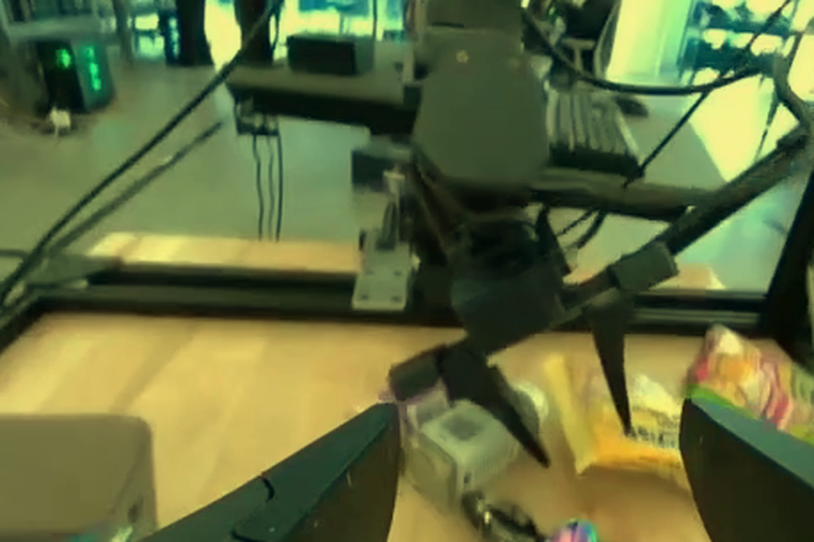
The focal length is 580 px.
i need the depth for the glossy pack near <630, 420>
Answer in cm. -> 35.3 centimeters
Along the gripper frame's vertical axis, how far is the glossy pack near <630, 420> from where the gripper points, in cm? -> 12.4 centimeters down
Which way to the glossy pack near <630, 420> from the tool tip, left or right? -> right
